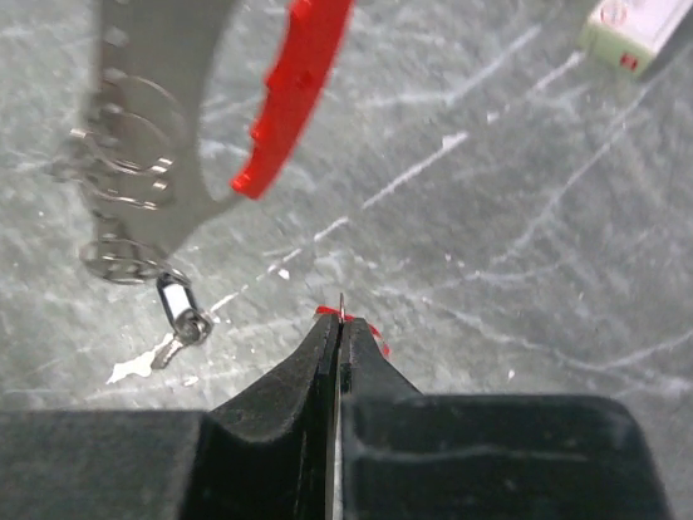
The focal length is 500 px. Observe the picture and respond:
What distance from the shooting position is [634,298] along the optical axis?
0.340 meters

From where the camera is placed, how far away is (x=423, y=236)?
36.6 centimetres

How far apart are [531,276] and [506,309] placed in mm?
30

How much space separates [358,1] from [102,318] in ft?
1.080

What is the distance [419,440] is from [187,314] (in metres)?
0.358

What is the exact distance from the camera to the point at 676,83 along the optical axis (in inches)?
14.58

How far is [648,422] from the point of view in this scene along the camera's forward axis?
322 millimetres

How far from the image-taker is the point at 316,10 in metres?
0.150

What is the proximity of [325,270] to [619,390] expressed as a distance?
22.1 centimetres

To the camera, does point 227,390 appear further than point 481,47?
No

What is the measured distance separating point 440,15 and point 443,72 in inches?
2.07

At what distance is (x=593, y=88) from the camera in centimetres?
37.7

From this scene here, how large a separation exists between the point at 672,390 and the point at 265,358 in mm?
283

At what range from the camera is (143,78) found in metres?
0.128

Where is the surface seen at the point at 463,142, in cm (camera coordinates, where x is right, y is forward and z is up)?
(9.1, 37.9, 9.1)

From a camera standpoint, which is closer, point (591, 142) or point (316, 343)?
point (316, 343)

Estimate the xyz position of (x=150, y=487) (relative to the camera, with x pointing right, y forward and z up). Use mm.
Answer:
(-12, 31, -14)

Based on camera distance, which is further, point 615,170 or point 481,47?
point 481,47

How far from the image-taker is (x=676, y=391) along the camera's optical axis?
1.063 ft

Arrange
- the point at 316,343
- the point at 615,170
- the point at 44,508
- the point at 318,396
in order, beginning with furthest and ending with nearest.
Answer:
the point at 615,170 → the point at 316,343 → the point at 318,396 → the point at 44,508

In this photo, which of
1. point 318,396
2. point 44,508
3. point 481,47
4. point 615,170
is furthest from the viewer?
point 481,47

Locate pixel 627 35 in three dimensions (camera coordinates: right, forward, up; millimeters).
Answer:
(202, 347, 161)

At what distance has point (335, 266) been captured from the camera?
368 millimetres
